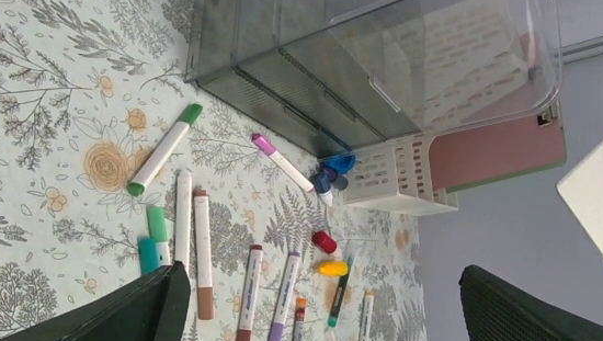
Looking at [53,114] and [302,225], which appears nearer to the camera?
[53,114]

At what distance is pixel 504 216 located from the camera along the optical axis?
958mm

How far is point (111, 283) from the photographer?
368 mm

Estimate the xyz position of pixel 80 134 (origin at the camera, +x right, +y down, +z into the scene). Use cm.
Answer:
(-16.9, -2.7, 37.5)

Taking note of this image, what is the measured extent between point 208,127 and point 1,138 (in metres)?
0.20

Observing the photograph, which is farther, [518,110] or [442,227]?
[442,227]

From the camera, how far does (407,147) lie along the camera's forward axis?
32.07 inches

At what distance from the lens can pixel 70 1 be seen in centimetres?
39.2

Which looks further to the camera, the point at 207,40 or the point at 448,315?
the point at 448,315

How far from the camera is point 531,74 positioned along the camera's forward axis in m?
0.46

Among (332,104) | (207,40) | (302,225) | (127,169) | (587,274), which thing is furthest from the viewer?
(587,274)

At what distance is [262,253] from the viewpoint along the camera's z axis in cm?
51.6

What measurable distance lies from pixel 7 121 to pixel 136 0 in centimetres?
17.8

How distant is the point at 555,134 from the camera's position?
0.75 meters

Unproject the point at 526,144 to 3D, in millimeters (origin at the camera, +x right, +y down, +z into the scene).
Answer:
(375, -44, 767)

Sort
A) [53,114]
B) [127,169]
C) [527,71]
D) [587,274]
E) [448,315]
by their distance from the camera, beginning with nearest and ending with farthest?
[53,114]
[127,169]
[527,71]
[587,274]
[448,315]

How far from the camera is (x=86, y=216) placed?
36.3cm

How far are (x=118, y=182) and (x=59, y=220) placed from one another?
6.0 centimetres

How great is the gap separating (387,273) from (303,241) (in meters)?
0.27

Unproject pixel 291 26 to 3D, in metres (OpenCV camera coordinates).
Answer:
(-0.008, -0.123, 0.420)

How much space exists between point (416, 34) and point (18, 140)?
12.27 inches

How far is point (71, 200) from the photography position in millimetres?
357

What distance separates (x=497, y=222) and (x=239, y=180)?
25.92 inches
